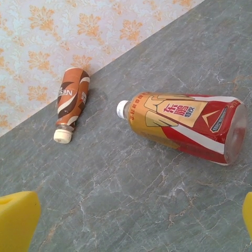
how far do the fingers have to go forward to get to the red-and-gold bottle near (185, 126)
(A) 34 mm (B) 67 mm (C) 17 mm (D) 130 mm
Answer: D
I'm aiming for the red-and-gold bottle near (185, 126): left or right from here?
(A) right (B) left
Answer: A
